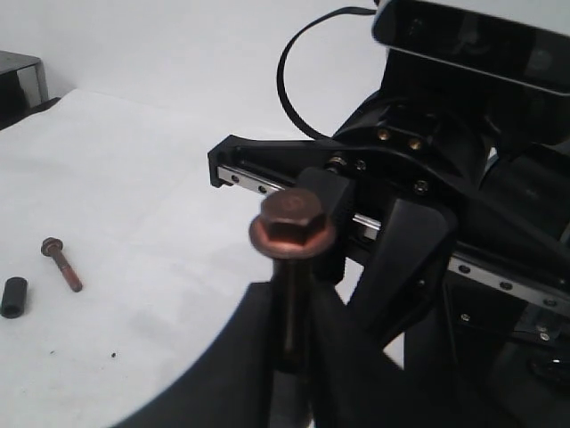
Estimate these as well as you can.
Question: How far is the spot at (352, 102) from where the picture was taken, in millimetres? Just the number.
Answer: 683

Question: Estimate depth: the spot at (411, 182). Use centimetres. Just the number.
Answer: 16.2

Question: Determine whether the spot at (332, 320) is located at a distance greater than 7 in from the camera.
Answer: no

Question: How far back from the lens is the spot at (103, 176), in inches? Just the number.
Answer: 22.4

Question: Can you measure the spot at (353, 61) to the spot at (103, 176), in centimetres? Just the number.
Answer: 38.5

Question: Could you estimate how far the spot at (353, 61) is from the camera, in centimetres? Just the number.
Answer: 65.0

